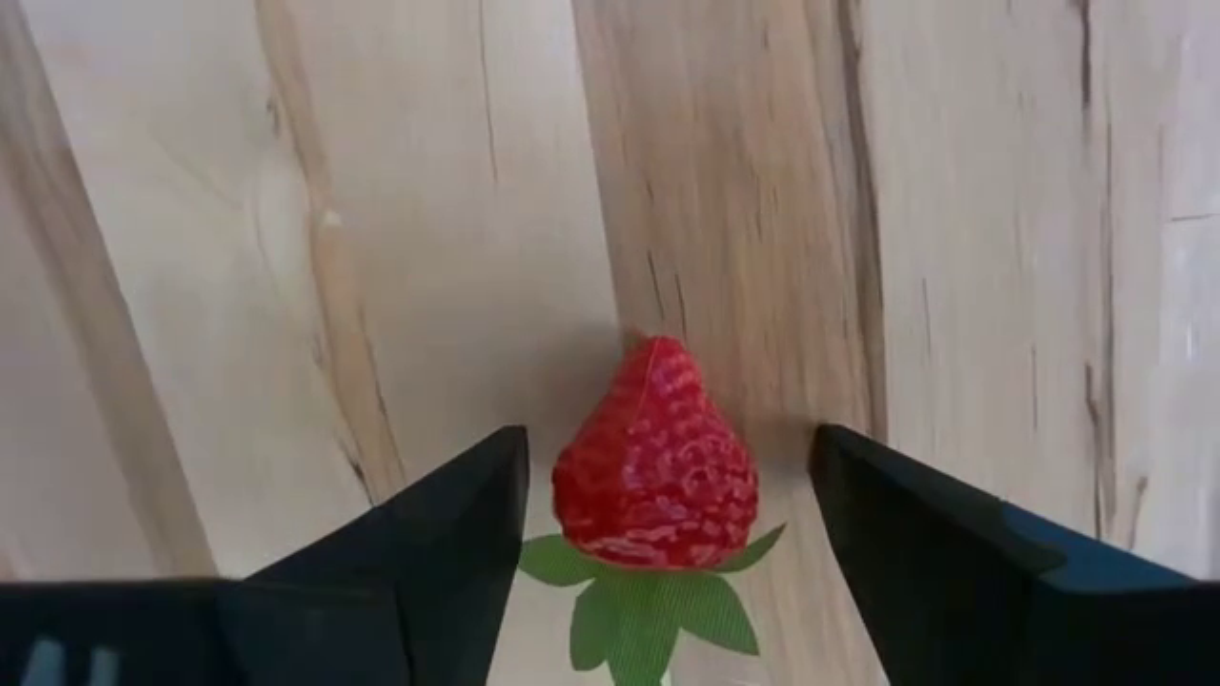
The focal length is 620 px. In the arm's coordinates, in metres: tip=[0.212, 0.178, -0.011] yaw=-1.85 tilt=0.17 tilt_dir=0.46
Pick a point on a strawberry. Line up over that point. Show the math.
Strawberry: at (654, 464)
Going straight down, the gripper lands at: (672, 451)
Offset right in the picture ≈ -0.003 m
Offset up in the picture ≈ 0.006 m (measured parallel to the ground, though from here the point appears below the landing spot)
Picture right, in the arm's axes = (cos(yaw), sin(yaw)) = (cos(-1.85), sin(-1.85)) = (-0.276, -0.961)
Picture up, in the arm's axes = (-sin(yaw), cos(yaw)) = (0.961, -0.276)
Move = offset right * picture right + offset up * picture up = -0.003 * (-0.276, -0.961) + 0.006 * (0.961, -0.276) = (0.007, 0.001) m
New position = tip + move = (0.212, 0.178) + (0.007, 0.001) = (0.219, 0.179) m
Length of the move = sqrt(0.007^2 + 0.001^2) = 0.007 m
Lined up to begin with (within 0.02 m)? 0.007 < 0.02, so yes
